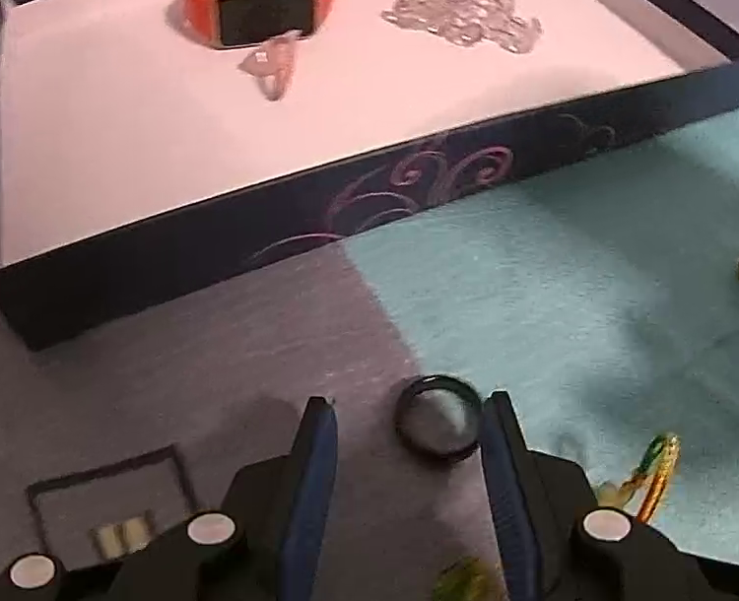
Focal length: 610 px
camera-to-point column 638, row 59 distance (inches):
10
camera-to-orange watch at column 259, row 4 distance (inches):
8
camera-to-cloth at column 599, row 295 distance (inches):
7
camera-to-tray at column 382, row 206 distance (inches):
7
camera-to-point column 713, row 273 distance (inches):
7
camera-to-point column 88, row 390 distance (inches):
5
